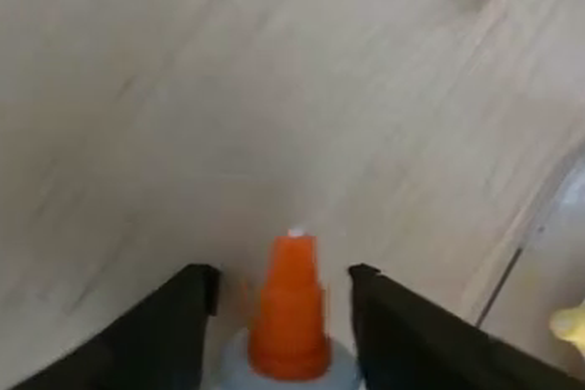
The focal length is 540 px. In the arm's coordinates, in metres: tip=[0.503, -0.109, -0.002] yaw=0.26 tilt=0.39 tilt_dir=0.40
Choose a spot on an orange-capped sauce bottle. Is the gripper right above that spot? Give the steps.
Orange-capped sauce bottle: pixel (283, 380)
Where the gripper would land: (275, 289)
Error right in the picture ≈ -0.009 m
Error up in the picture ≈ -0.005 m
Picture right, in the arm's axes = (cos(yaw), sin(yaw)) = (cos(0.26), sin(0.26)) = (0.966, 0.257)
Picture up, in the arm's axes = (-sin(yaw), cos(yaw)) = (-0.257, 0.966)
Move = error right × picture right + error up × picture up = -0.009 × (0.966, 0.257) + (-0.005) × (-0.257, 0.966) = (-0.007, -0.007) m
Goal = tip + move = (0.503, -0.109) + (-0.007, -0.007) = (0.496, -0.116) m
Distance to move = √((-0.007)² + (-0.007)²) = 0.010 m
Lined up (within 0.02 m)? 0.010 < 0.02, so yes
